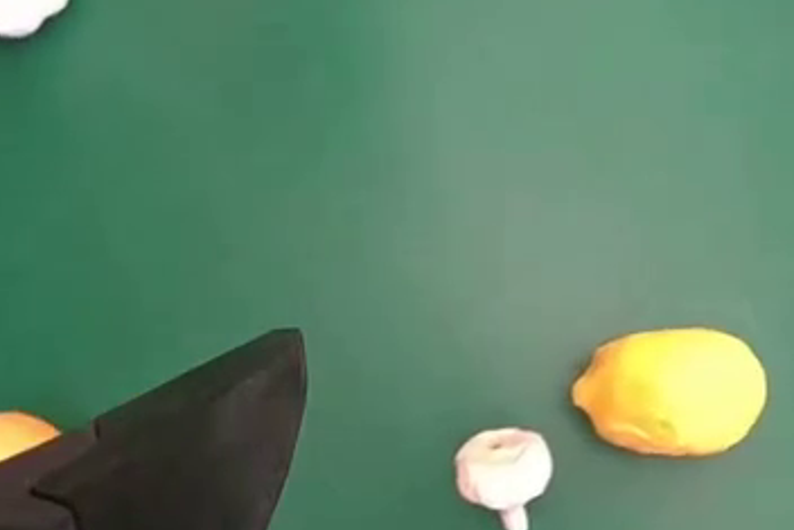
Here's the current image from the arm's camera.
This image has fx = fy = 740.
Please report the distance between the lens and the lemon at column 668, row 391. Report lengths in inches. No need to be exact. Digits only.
10
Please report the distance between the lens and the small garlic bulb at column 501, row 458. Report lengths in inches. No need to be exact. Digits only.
11
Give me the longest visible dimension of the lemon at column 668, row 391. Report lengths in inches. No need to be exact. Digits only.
3
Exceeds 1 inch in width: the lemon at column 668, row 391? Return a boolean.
true
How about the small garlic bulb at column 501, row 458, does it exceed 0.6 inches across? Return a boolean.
true
